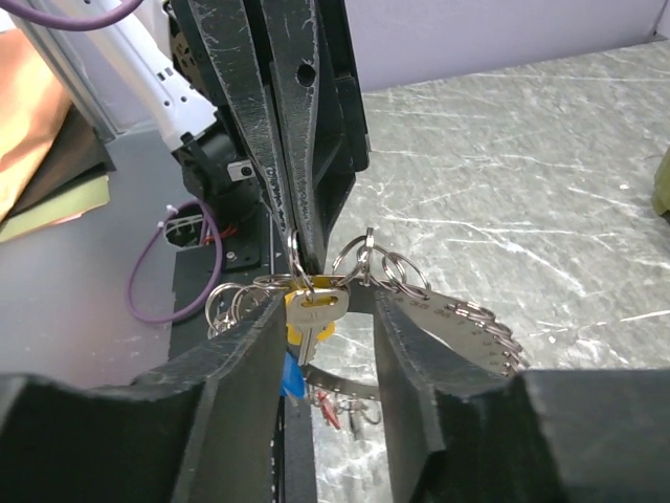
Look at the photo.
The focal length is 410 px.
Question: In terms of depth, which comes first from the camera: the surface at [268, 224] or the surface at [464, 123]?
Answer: The surface at [268, 224] is nearer.

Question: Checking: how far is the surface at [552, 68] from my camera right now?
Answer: Roughly 721 mm from the viewpoint.

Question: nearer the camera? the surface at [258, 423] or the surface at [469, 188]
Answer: The surface at [258, 423].

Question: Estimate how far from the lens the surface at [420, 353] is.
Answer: The camera is 88 mm from the surface at [420, 353].

